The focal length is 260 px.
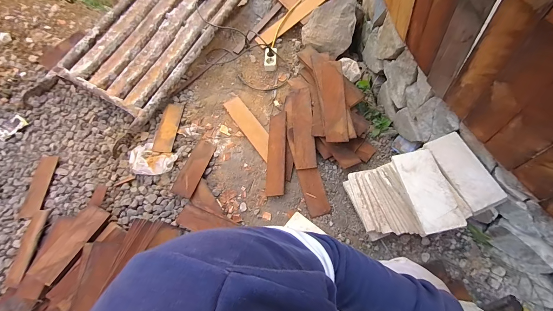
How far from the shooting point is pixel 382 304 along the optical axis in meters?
0.382

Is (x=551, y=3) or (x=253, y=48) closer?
(x=551, y=3)

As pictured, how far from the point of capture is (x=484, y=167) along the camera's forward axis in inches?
26.30

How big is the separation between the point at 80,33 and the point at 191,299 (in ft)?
5.169

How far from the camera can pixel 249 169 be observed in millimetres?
1009

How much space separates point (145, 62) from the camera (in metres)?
1.175

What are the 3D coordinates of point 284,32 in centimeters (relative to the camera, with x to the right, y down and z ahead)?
(3.8, -62.1, 129.9)

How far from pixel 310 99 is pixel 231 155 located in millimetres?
390

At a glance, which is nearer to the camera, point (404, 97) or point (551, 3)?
point (551, 3)

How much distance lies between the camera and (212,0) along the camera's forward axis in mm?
1288

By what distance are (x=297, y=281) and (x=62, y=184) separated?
118.4cm

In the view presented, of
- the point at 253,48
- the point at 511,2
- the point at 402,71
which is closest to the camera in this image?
the point at 511,2

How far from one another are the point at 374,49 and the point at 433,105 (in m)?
0.433

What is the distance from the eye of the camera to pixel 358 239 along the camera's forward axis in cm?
85.3

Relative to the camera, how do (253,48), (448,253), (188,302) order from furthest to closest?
(253,48), (448,253), (188,302)

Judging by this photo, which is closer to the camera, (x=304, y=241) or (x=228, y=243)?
(x=228, y=243)

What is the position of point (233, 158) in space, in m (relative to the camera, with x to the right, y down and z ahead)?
(-0.174, 0.011, 1.037)

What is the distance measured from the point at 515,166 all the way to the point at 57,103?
1.667 m

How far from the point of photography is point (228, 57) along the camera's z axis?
128.0 cm

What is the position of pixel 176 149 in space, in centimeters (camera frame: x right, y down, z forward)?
(-40.8, -2.7, 105.6)

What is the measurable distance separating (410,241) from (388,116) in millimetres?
484

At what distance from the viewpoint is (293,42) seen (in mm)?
1282

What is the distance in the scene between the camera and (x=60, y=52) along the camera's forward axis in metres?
1.214
